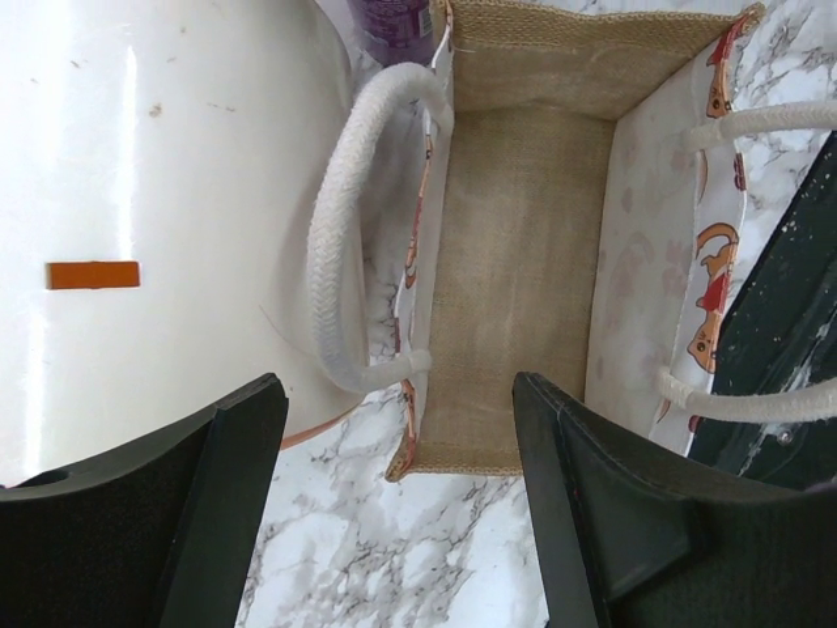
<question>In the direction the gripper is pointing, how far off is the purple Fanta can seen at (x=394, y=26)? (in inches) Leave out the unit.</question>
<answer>10</answer>
